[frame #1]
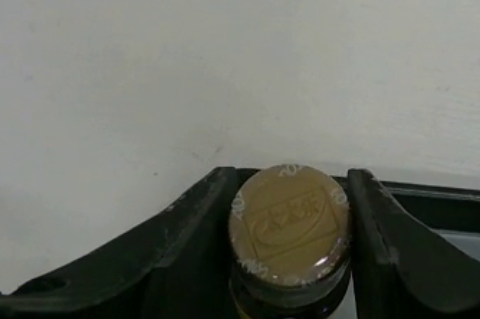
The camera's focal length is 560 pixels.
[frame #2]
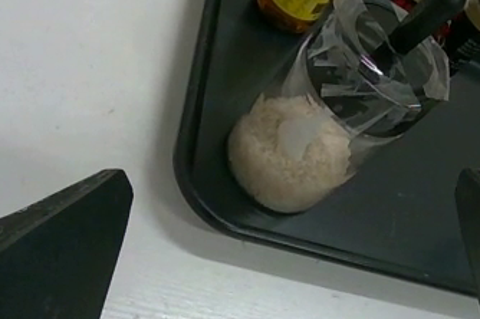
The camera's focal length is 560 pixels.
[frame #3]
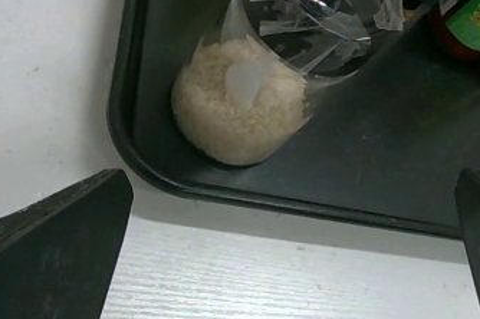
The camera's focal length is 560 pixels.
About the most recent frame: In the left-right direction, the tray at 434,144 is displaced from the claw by 3.4 inches to the right.
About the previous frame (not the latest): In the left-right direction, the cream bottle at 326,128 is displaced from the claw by 0.5 inches to the right.
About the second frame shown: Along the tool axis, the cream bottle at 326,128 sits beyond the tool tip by 2.8 inches.
